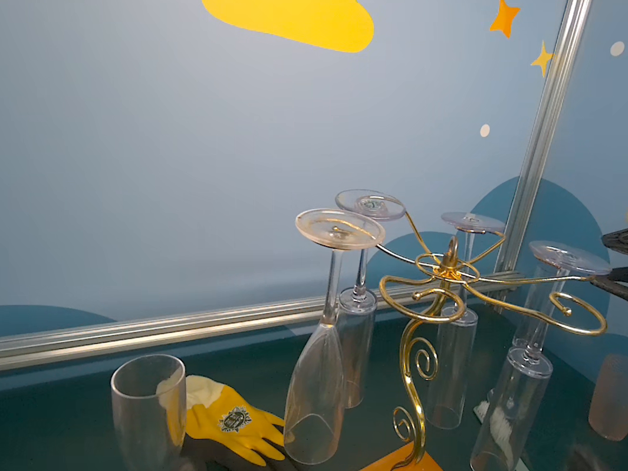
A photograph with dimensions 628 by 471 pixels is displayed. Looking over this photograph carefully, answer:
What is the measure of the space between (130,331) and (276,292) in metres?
0.23

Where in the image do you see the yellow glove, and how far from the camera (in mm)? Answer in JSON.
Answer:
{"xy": [242, 421], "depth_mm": 547}

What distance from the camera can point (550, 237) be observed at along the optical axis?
83.9 centimetres

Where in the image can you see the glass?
(525,361)

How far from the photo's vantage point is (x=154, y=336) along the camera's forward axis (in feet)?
2.09

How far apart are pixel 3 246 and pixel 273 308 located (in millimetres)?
358

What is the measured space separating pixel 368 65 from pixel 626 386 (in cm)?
63.6

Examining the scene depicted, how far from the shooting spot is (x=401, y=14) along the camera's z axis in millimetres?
634

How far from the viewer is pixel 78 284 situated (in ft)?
1.99

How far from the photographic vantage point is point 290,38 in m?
0.59

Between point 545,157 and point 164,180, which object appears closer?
point 164,180

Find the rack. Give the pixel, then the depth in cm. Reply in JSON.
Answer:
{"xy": [451, 274], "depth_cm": 32.6}

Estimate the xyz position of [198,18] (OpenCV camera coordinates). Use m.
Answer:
(-0.140, -0.255, 0.541)

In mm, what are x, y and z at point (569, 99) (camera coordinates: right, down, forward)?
(553, -273, 786)

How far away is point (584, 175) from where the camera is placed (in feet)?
2.50

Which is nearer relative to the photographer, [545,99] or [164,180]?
[164,180]

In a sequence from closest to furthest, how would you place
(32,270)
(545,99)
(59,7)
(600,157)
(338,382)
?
(338,382), (59,7), (32,270), (600,157), (545,99)

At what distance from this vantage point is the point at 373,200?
1.308ft

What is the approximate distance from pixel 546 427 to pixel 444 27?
65.6cm

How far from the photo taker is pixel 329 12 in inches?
23.39
